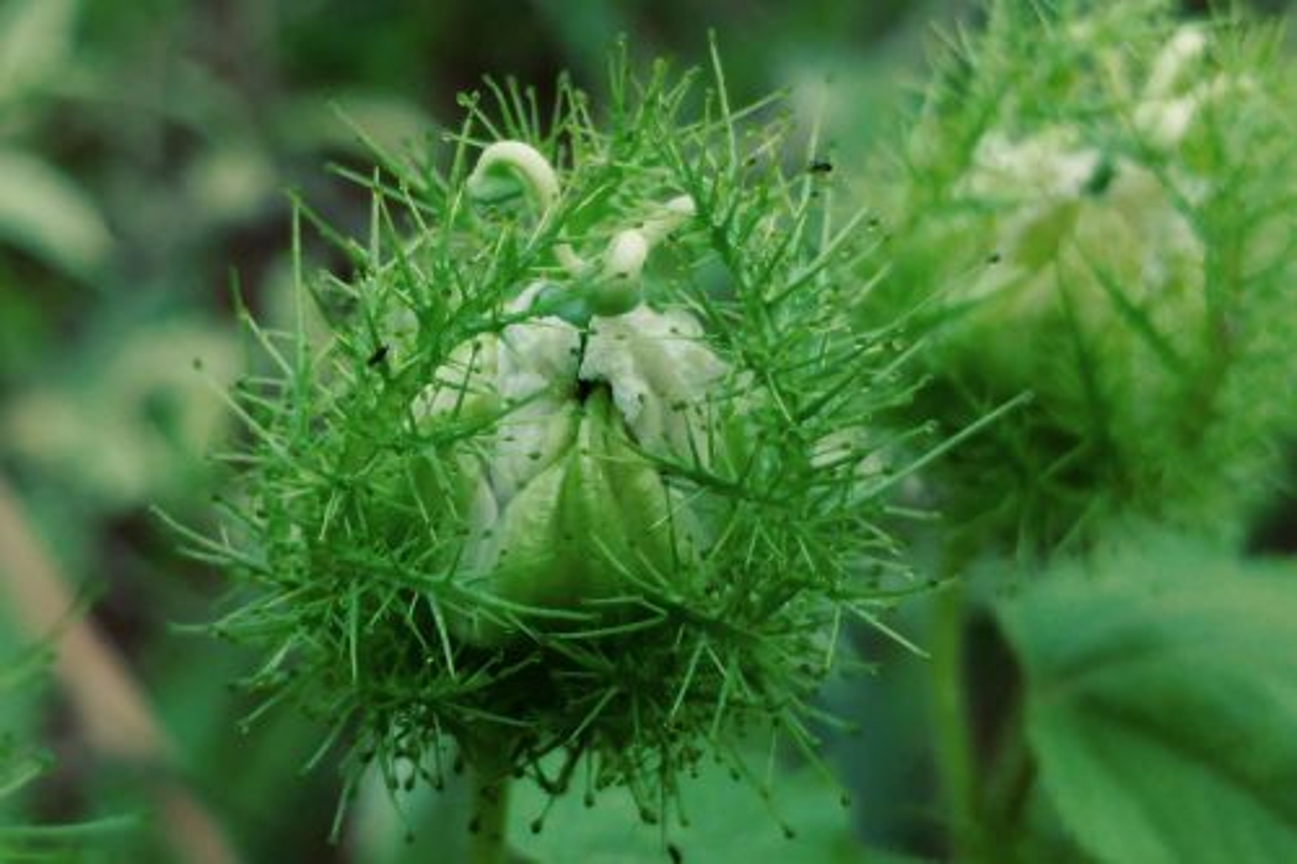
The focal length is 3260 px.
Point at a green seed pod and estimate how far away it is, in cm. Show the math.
Position in the image: (574, 455)
Opposite edges: (356, 761), (782, 128)
Span in the image = √((782 − 356)² + (761 − 128)²) = 763 px
Physical span ≈ 4.1 cm
Distance from the camera = focal length × physical span ÷ span in the image = 3260 × 4.1 ÷ 763 = 17.5 cm
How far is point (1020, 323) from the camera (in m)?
0.20
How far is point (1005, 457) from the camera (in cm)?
20.1
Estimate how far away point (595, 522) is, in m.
0.17
